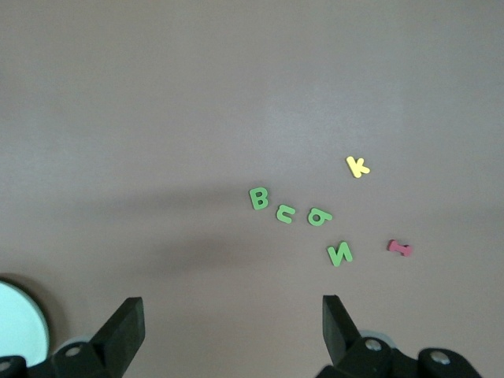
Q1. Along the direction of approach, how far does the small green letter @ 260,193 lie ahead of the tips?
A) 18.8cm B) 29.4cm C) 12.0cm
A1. B) 29.4cm

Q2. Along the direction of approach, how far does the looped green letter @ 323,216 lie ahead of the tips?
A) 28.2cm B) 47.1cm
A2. A) 28.2cm

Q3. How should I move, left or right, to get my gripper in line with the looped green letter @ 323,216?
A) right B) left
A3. A) right

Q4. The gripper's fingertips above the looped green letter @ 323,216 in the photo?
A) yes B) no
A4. B) no

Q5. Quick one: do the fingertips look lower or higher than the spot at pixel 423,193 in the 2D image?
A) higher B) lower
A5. B) lower

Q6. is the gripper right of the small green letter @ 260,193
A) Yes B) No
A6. B) No

